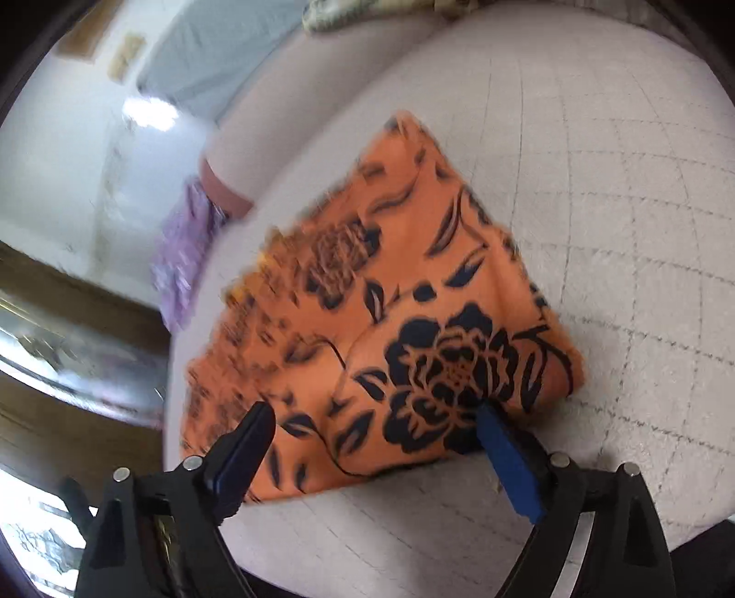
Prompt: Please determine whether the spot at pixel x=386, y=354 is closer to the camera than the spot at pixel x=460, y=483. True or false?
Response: False

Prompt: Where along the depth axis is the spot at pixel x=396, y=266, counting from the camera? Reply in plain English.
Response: 15.2 cm.

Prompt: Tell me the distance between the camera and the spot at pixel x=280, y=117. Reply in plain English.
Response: Its depth is about 43.5 cm.

